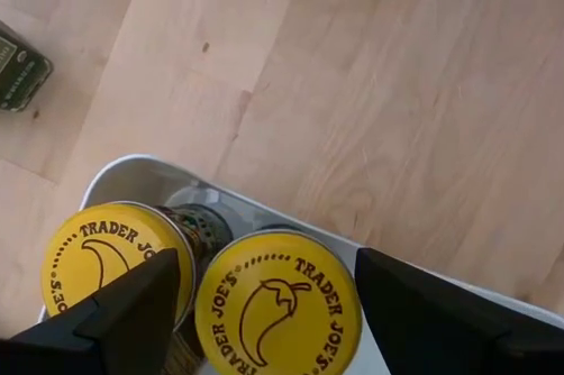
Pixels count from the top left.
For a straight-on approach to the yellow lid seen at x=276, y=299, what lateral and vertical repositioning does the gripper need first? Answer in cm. Right: 0.3 cm and down: 0.2 cm
